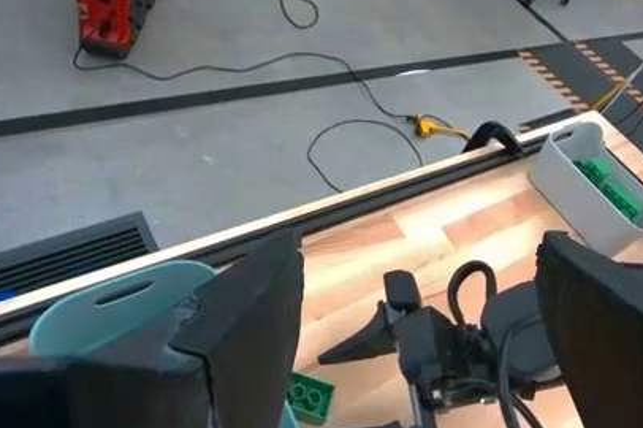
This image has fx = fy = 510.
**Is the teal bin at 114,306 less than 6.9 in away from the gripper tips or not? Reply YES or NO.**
NO

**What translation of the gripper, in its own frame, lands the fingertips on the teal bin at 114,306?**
left: 9.1 in, down: 8.1 in, forward: 10.5 in

